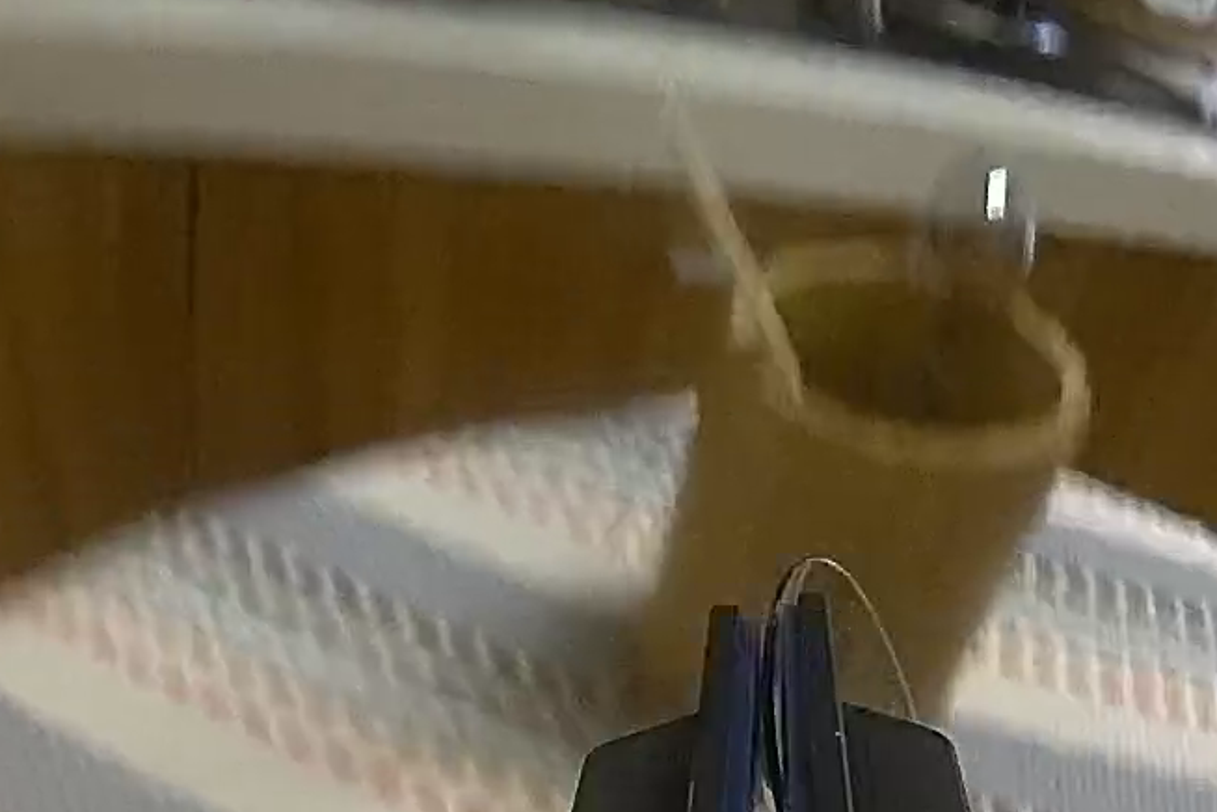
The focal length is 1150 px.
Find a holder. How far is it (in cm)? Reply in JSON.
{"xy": [868, 464], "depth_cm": 25.1}
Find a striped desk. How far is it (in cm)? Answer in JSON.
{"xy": [330, 615], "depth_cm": 31.8}
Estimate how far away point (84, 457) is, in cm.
50.3
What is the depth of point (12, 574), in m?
0.52
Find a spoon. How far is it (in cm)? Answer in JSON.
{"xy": [868, 615], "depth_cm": 27.4}
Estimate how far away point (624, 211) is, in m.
0.54
